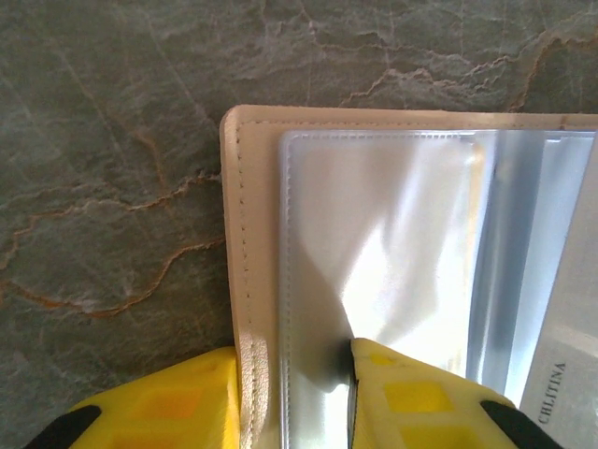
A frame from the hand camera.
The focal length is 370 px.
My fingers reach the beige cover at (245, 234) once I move one centimetre to the left, three centimetres up and zero centimetres forward.
